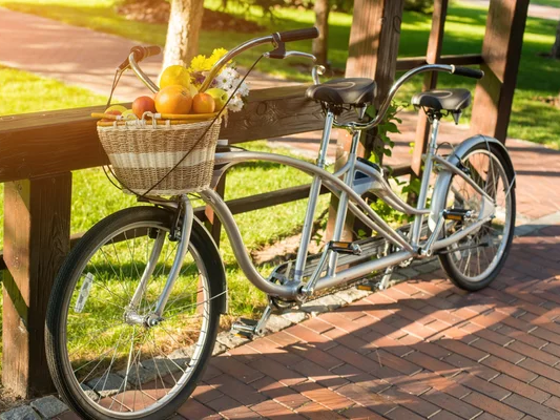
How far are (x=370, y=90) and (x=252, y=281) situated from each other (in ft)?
3.38

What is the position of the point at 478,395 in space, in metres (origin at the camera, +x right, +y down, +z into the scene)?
(0.91, 0.85, 3.88)

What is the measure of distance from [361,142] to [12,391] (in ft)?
8.08

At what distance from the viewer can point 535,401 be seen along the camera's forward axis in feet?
12.7

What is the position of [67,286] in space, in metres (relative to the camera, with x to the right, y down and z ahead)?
(-0.75, 0.27, 3.00)

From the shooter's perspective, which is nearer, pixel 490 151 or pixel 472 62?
pixel 490 151

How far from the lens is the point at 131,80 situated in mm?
11491

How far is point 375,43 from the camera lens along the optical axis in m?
4.74

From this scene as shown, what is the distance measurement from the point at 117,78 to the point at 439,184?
2207 mm

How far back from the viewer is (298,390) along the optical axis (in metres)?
3.78

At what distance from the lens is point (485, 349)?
14.3 ft

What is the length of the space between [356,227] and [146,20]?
14.2 metres

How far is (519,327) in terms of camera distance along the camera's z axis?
15.4 ft

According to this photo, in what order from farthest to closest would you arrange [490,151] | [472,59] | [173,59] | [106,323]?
1. [173,59]
2. [472,59]
3. [490,151]
4. [106,323]

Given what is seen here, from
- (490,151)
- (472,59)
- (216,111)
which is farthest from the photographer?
(472,59)

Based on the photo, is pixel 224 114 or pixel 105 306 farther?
pixel 105 306

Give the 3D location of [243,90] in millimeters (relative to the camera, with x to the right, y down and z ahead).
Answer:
(-143, -463, 3287)

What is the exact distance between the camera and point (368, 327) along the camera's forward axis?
4.49 m

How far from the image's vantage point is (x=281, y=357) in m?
4.07

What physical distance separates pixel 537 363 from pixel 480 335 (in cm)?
36

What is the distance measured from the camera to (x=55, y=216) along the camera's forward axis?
130 inches

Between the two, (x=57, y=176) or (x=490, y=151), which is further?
(x=490, y=151)

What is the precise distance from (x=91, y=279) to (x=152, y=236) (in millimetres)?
341
